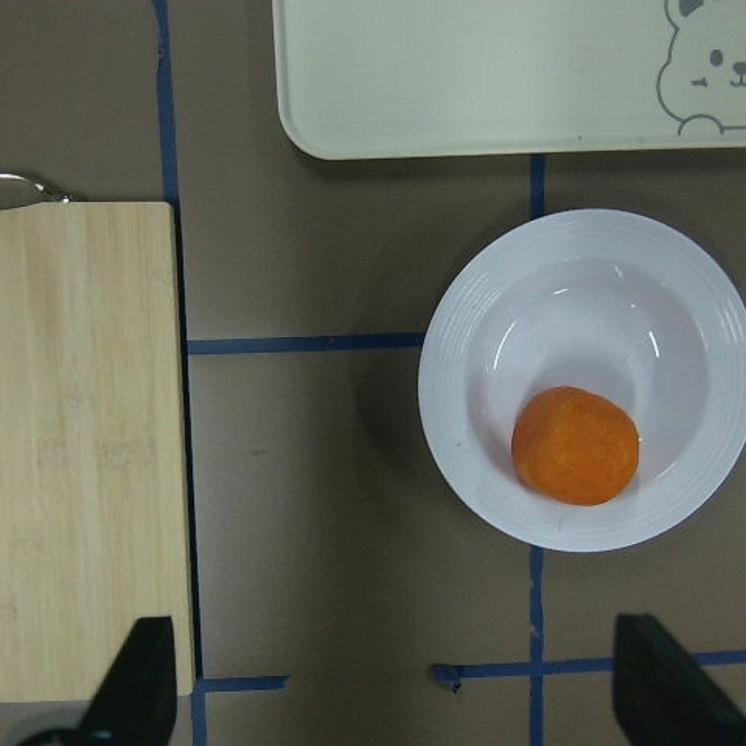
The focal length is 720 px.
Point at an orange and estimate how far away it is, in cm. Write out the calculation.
Location: (574, 442)
Edge pixels: (516, 423), (636, 470)
Apparent size = √((636 - 516)² + (470 - 423)²) = 129 px
Real size ≈ 7.7 cm
Distance from the camera = focal length × real size / apparent size = 720 × 7.7 / 129 = 43.0 cm
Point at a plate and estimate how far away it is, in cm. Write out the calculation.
Location: (602, 302)
Edge pixels: (588, 210), (588, 550)
Apparent size = 550 - 210 = 340 px
Real size ≈ 22.0 cm
Distance from the camera = focal length × real size / apparent size = 720 × 22.0 / 340 = 46.6 cm
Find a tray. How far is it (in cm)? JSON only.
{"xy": [381, 78], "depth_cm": 46.4}
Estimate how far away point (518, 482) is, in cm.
47.5
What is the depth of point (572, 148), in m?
0.473
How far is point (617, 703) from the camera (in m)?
0.145
